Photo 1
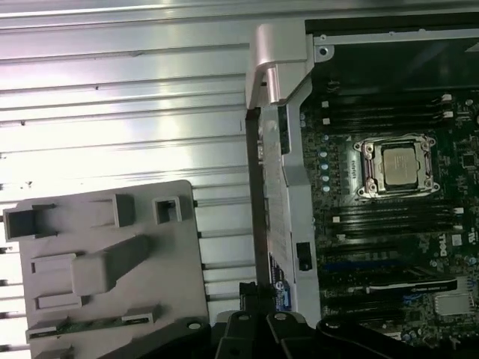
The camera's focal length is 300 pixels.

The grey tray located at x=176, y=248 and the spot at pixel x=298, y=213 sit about 20.5 centimeters from each other.
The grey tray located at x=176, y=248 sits 36.2 centimeters from the camera.
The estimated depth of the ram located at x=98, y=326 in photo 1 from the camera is 34.8 centimeters.
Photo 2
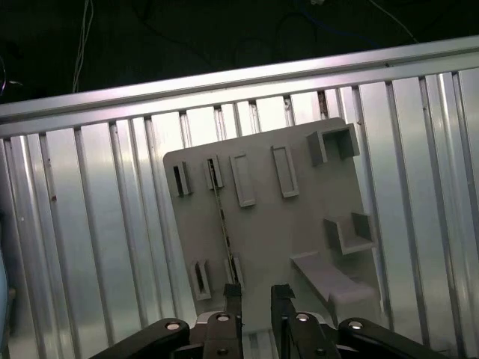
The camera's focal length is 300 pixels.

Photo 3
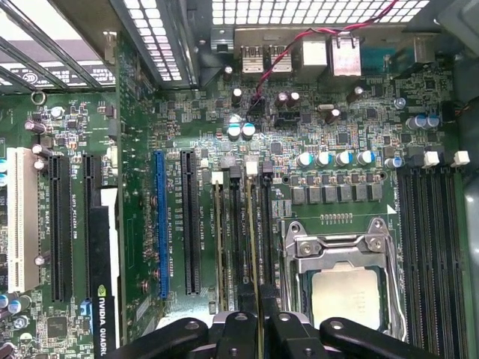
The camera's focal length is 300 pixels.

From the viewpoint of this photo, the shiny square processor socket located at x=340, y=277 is 18.8 centimeters away.
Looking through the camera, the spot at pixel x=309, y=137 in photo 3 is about 19.9 centimeters away.
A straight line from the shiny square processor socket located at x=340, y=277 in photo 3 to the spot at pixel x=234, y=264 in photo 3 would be 6.8 centimeters long.
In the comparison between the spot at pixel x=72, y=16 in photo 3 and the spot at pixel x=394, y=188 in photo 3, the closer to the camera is the spot at pixel x=72, y=16 in photo 3.
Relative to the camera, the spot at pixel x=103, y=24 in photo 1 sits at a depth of 37.6 centimeters.
